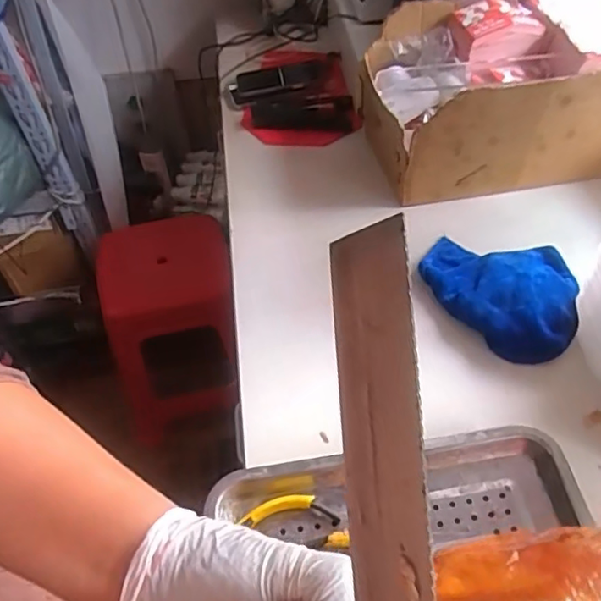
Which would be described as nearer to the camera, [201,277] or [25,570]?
[25,570]

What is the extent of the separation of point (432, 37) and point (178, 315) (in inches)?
26.76

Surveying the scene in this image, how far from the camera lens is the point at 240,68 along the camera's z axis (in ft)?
3.618

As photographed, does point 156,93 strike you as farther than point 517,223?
Yes

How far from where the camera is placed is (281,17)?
3.903ft

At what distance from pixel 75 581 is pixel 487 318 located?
52.8 cm

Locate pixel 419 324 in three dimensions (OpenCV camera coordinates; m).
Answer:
(0.144, 0.030, 0.696)

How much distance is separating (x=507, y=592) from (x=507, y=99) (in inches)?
24.42

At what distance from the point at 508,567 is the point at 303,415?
16.14 inches

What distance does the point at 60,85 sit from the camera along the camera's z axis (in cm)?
140.8

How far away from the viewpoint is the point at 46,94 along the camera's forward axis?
140.0cm

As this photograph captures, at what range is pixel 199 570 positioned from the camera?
0.803 feet

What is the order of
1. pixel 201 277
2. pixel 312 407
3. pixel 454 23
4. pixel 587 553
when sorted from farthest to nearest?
1. pixel 201 277
2. pixel 454 23
3. pixel 312 407
4. pixel 587 553

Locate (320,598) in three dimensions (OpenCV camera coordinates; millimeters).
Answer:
(8, 116, 219)

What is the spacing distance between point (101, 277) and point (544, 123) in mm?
908

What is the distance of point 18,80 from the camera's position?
3.791 ft

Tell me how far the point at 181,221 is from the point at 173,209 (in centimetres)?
15.0

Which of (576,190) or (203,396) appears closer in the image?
(576,190)

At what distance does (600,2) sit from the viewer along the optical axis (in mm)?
802

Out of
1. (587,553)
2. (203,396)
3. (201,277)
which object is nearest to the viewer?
(587,553)

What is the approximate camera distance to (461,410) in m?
0.651

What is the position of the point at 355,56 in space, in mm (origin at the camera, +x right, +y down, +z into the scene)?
(100, -426, 1055)

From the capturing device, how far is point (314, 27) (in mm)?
1140
